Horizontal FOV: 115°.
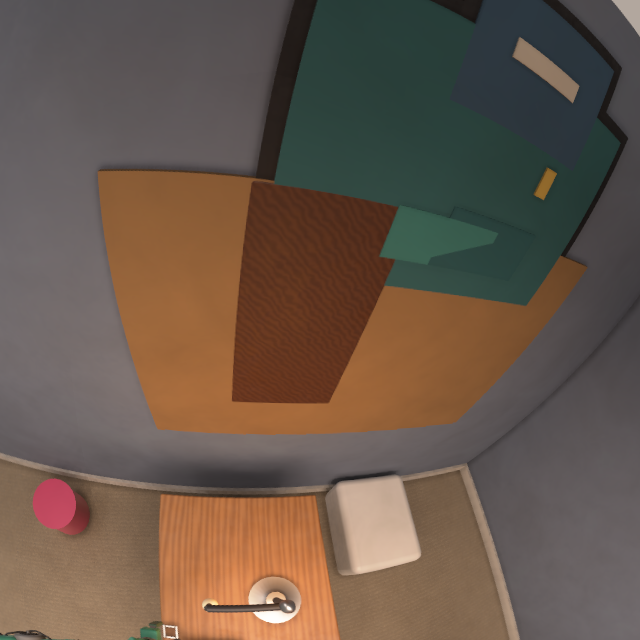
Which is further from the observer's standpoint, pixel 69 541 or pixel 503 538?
pixel 503 538

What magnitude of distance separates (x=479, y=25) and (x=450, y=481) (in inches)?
107.48

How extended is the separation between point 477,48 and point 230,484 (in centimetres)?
216.9

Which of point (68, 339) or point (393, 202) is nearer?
point (393, 202)

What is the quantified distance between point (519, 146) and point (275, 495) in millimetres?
2181

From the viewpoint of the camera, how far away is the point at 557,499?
1.36 metres

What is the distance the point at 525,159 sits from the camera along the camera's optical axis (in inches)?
21.54

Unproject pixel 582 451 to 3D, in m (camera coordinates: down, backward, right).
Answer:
(0.759, -1.288, 1.516)

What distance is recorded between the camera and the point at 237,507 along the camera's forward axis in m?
1.07

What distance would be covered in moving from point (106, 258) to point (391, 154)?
0.64 meters

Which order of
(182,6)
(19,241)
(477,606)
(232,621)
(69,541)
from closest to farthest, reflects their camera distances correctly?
(182,6)
(19,241)
(232,621)
(69,541)
(477,606)

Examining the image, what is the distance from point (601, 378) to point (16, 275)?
2480mm

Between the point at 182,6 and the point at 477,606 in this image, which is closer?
the point at 182,6

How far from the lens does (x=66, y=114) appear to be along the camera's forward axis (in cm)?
36.1

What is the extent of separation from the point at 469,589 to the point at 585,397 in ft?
5.17

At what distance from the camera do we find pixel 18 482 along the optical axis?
128.7 cm

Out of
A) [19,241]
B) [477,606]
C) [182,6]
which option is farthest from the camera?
[477,606]

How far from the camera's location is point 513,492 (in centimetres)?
172.5

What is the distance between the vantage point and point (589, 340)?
4.015 feet

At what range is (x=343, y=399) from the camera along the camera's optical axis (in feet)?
3.64

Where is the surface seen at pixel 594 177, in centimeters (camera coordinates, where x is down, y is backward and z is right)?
(-38.9, -57.8, 75.0)

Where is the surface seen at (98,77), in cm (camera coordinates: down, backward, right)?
(-41.4, -33.7, -37.8)

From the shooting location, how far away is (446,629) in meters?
1.30
